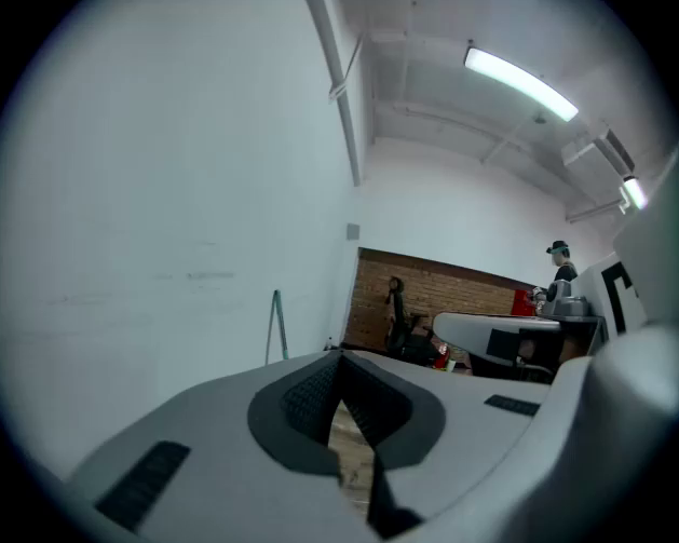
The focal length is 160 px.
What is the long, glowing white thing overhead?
A ceiling light.
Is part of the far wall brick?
Yes, the lower part.
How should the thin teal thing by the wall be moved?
Grip it firmly and keep it steady so it doesn't slip or topple.
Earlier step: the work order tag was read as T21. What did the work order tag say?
The work order tag said T21.
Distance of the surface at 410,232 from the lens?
I'd estimate 195.1cm.
